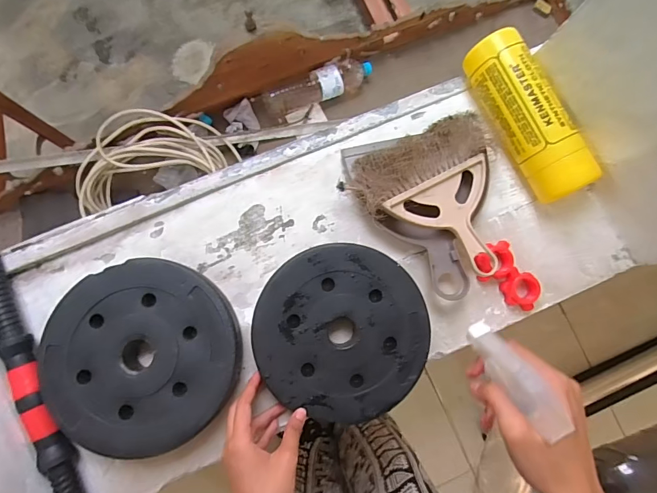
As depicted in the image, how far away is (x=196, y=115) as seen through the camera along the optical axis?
3.515ft

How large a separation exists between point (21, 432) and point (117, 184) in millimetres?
785

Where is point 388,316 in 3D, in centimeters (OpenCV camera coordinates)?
(6.2, 7.3, 42.9)

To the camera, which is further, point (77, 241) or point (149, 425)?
point (77, 241)

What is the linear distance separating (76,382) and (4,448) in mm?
74

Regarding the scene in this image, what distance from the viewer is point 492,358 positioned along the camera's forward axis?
30.5cm

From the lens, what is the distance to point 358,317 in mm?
428

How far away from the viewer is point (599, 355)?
1057 mm

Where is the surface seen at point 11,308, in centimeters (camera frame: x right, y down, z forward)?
(-31.9, 6.3, 41.7)

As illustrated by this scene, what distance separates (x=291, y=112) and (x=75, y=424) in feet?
2.92

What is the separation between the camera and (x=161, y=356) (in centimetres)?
40.1

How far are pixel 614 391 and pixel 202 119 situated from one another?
1253 millimetres

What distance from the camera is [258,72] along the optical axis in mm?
1012

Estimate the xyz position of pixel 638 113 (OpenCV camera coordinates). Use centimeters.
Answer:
(28.3, -12.1, 37.9)

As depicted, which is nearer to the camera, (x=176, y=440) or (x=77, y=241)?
(x=176, y=440)

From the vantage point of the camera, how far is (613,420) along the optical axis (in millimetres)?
1029

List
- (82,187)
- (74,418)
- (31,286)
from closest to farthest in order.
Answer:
(74,418) < (31,286) < (82,187)

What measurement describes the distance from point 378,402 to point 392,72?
100.7 centimetres

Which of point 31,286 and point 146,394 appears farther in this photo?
point 31,286

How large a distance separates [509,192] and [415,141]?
134 millimetres

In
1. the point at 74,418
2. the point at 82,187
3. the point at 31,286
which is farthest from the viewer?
the point at 82,187

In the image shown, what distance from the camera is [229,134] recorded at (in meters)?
1.09

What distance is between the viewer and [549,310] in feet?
3.56
